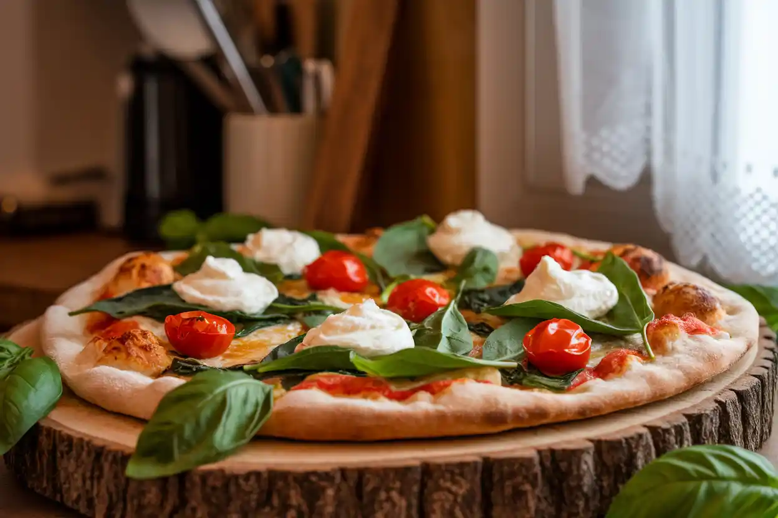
**Give the depth of the pizza @ (402, 330) relative to the camera.
Options: 25 inches | 8 inches | 14 inches | 5 inches**
25 inches

**Kindly provide the distance between the pizza @ (402, 330) and the red tomato @ (199, 334).
Options: 6 inches | 4 inches**
4 inches

**What's the range from the camera to the white ricotta cheese @ (361, 332)?
Options: 5 inches | 25 inches | 8 inches | 14 inches**
25 inches

**Let me know the depth of the red tomato @ (199, 334).
Options: 15 inches | 26 inches**
26 inches

**What depth does the camera see the pizza crust @ (423, 409) at?
Options: 23 inches | 34 inches**
23 inches

